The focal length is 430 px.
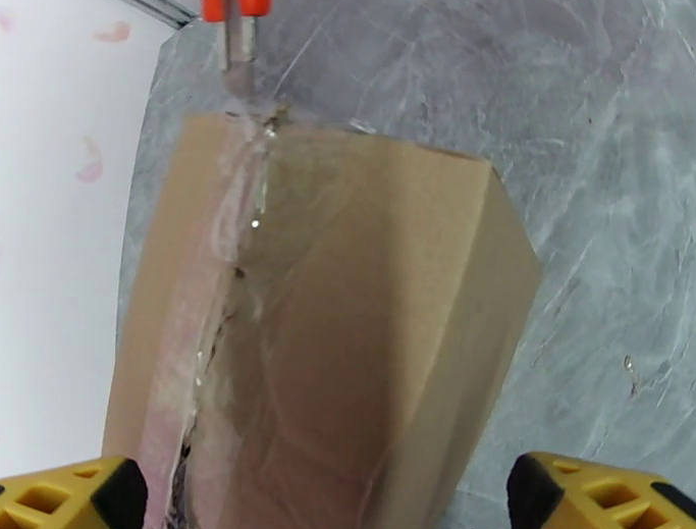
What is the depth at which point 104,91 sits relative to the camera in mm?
511

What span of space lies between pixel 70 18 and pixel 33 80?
0.128 m

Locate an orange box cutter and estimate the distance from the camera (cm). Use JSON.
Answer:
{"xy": [237, 5], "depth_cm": 13.7}

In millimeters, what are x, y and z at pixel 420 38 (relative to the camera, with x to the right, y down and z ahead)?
(61, -187, 314)

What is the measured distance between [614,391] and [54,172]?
2.028 ft

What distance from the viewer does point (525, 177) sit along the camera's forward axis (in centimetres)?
25.3

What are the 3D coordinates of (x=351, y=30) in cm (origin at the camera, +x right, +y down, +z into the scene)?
(0.5, -22.0, 35.9)

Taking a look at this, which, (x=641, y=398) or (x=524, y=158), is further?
(x=524, y=158)

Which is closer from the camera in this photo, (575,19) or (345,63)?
(575,19)

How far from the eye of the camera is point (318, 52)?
0.377 m

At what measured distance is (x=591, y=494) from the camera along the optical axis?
70mm

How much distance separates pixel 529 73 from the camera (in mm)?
258

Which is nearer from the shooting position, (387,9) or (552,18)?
(552,18)

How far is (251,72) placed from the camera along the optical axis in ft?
0.490

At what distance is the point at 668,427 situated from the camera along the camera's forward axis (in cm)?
17.4

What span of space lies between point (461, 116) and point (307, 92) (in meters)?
0.158

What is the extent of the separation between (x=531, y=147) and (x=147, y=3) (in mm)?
649

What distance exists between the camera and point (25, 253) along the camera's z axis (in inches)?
16.05
